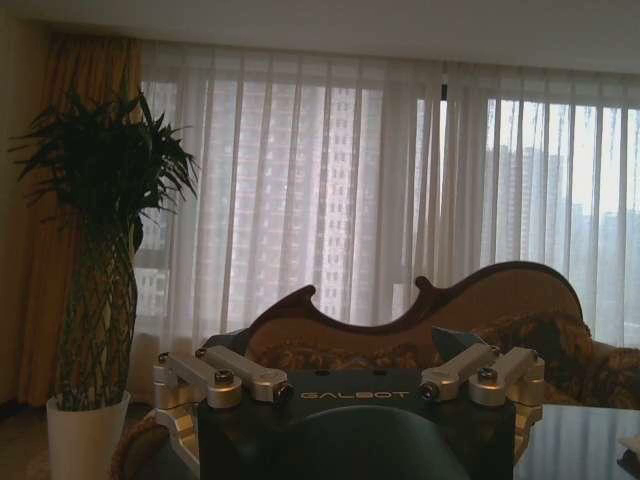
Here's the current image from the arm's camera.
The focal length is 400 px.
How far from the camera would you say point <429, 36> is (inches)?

I'd say 84.8 in.

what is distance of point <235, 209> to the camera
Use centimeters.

Roughly 254.3 cm.

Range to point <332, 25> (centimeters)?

Roughly 211.4 cm from the viewpoint.

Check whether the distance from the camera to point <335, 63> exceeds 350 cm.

No.

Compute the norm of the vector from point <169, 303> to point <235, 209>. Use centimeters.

73.6 cm

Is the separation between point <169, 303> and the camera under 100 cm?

No.

